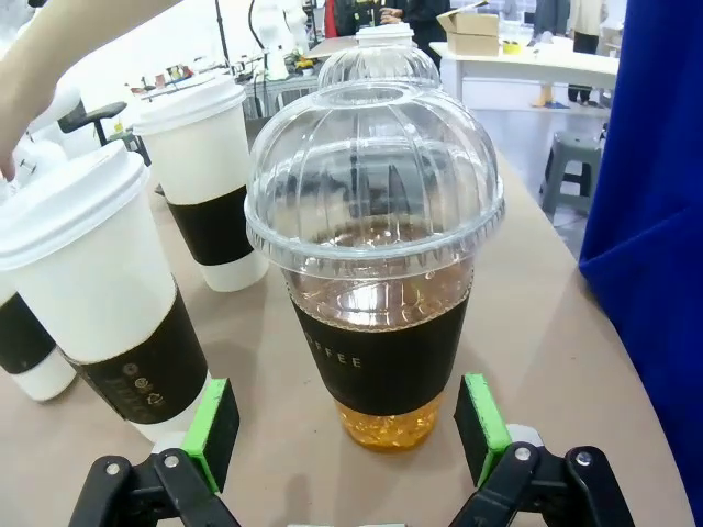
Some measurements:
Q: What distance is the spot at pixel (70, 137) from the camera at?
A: Approximately 2599 mm.
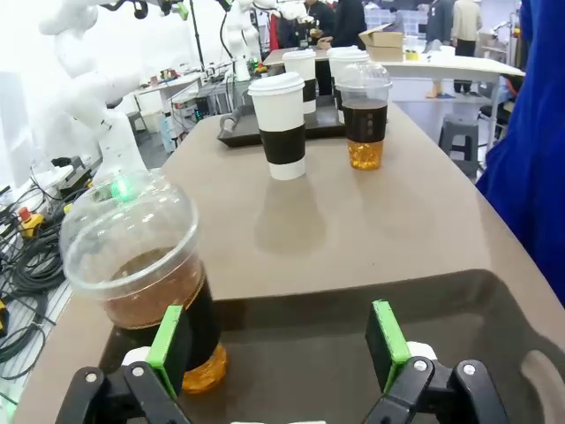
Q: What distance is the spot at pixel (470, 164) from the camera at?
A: Approximately 2134 mm.
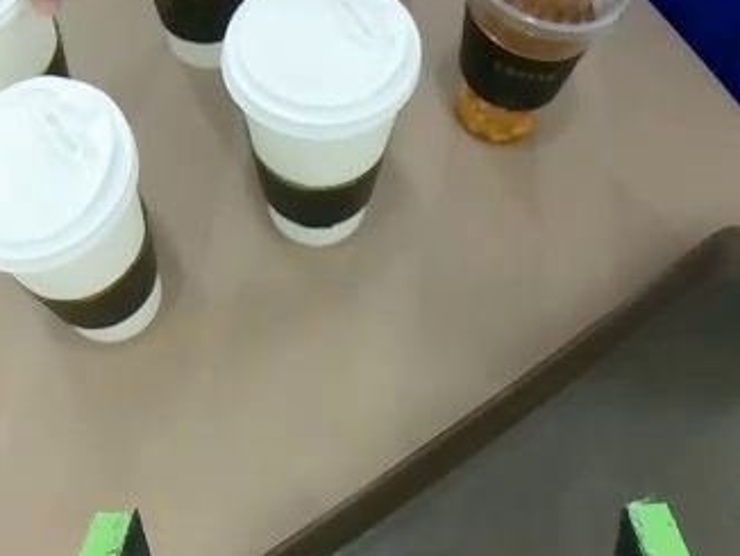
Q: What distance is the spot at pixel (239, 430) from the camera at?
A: Approximately 453 mm.
